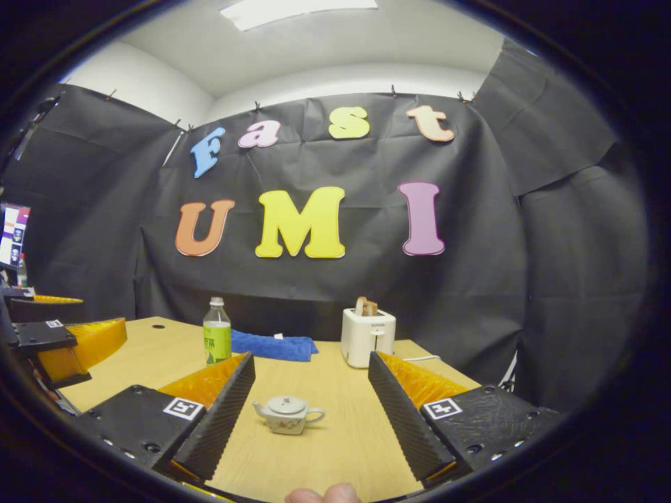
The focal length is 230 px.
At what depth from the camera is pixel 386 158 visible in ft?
2.819

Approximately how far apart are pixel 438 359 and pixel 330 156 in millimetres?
980

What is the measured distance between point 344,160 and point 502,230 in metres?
0.734

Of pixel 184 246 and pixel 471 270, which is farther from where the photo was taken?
pixel 184 246

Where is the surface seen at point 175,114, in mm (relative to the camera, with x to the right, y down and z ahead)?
(-1261, -1316, 1110)

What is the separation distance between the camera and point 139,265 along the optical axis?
2.734 ft

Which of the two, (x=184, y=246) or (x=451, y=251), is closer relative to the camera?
(x=451, y=251)

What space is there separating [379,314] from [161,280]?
39.61 inches

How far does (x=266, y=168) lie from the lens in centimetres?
92.6

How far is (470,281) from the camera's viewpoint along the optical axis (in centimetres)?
70.5

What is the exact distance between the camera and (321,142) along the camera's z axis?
929mm

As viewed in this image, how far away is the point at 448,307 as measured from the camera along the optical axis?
71.9 centimetres

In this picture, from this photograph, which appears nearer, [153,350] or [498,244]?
[153,350]

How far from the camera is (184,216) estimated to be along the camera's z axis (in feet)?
2.995

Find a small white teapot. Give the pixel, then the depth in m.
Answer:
[286, 415], 0.217 m

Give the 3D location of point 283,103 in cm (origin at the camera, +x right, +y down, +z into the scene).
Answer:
(-28.4, -102.7, 103.7)

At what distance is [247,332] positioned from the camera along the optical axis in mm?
783

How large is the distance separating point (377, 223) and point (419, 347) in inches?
20.84
